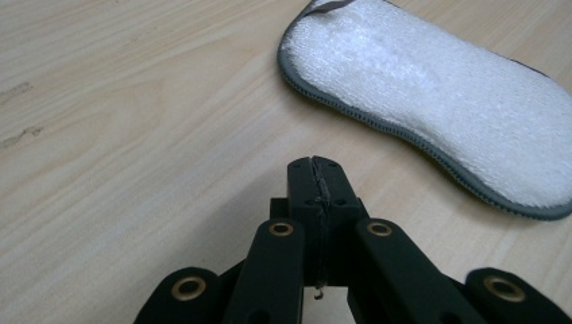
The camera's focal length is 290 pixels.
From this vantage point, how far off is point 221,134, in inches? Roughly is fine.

6

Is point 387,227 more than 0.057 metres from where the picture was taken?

Yes.

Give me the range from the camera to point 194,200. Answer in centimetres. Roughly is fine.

13

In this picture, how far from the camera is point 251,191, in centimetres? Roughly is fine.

13

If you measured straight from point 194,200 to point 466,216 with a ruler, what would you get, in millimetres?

127

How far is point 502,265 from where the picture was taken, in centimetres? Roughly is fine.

13

